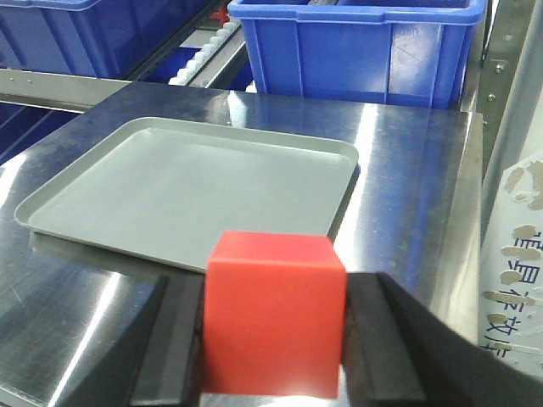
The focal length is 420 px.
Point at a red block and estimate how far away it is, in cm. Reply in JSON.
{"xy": [274, 313], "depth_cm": 10.3}
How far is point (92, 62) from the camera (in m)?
0.794
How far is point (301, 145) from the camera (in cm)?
55.1
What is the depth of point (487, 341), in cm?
108.9
